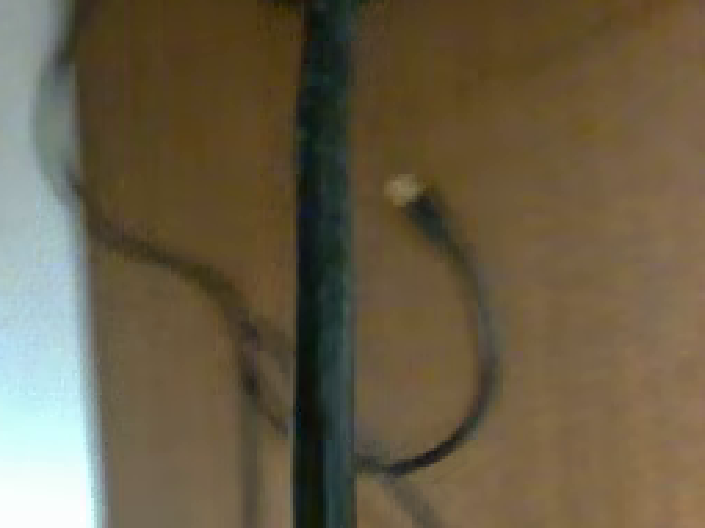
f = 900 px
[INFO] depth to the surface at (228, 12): 19 inches.
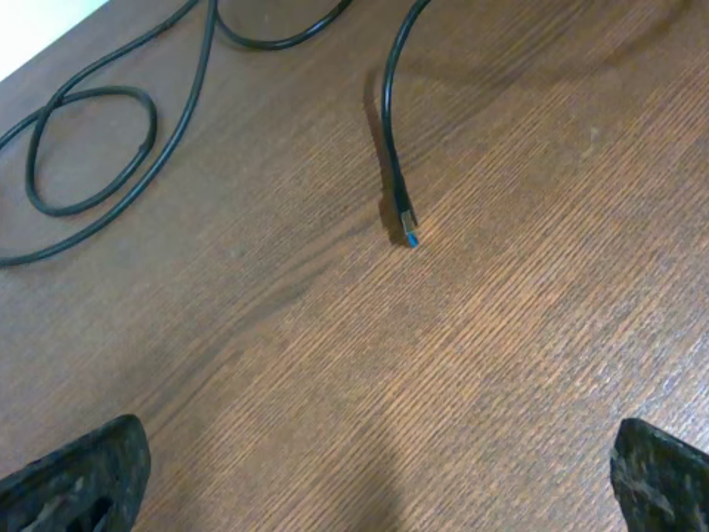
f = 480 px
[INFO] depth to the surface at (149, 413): 9 inches.
